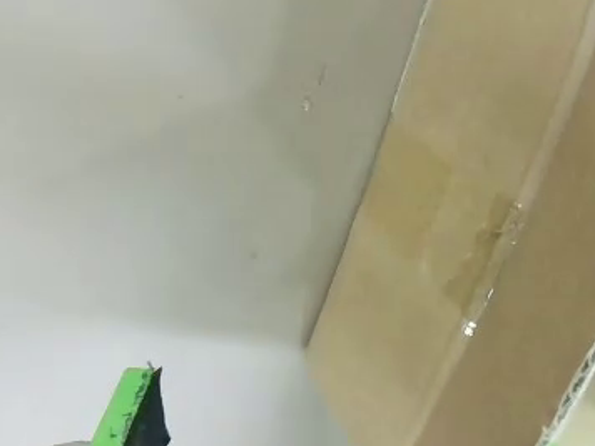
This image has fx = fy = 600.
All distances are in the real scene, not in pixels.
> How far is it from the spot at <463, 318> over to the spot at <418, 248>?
Looks like 4.0 centimetres.
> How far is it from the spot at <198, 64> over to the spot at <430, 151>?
Looks like 10.1 centimetres.
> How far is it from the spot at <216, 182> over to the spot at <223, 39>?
Looks like 6.4 centimetres.
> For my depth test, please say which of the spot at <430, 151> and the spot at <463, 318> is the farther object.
That would be the spot at <430, 151>.
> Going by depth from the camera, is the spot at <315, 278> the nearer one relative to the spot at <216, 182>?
No.
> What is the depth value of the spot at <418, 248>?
Somewhere near 22.9 centimetres.
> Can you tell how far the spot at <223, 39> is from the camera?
That's 24.3 centimetres.
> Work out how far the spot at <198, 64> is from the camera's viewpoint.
It's about 24.3 centimetres away.
